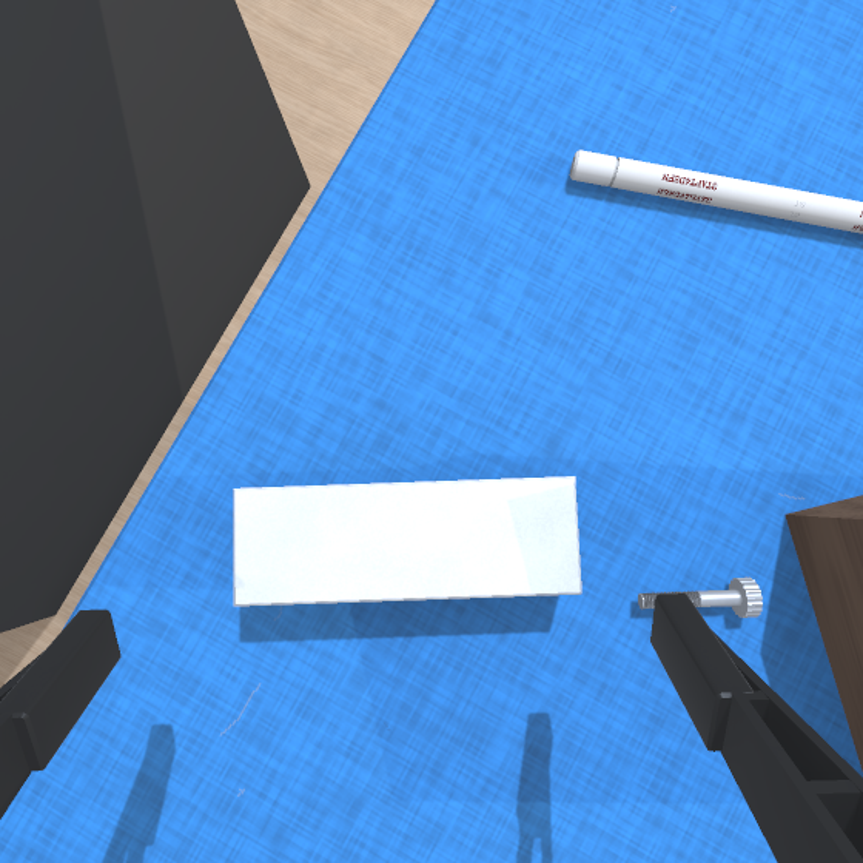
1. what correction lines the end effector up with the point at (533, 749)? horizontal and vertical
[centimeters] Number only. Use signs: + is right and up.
4.2, -8.0
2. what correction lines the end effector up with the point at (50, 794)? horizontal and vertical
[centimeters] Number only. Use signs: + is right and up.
-11.0, -9.3
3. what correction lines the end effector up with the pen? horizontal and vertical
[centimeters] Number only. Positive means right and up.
10.5, 8.5
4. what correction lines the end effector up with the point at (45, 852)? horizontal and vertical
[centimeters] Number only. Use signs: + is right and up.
-11.0, -10.9
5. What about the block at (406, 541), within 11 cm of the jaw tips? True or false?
true
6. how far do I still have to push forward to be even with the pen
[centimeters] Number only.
11.1
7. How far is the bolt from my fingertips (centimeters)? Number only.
12.1
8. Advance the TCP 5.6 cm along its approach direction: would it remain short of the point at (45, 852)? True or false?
false
